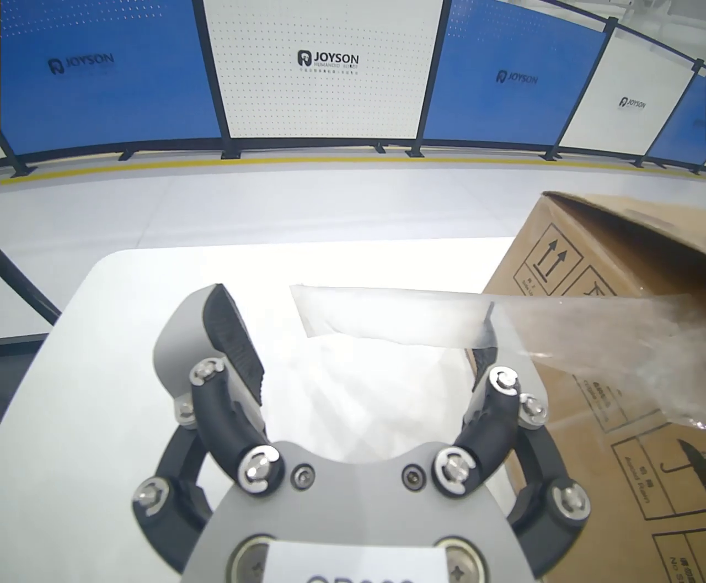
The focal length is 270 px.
Input: camera to the box near x=588, y=456 distance pls
Use cm. A rough figure will do.
Output: 13
Input: In this picture, how far from the camera is the surface at x=341, y=194 (cm)? A rough figure will do.
Output: 171
Input: What's the range from the camera to the surface at x=123, y=238 (cm)? A rough figure will do.
Output: 126
Input: Less than 77 cm from the camera: is that where the surface at x=92, y=102 is? Write 1 for yes and 0 for no.
Output: 0
Input: What's the z-distance of the surface at x=509, y=26 from the camera (cm)? A rough figure will do.
Output: 171
Input: Say the depth of the surface at x=385, y=79. Use cm. A rough figure will do.
Output: 183
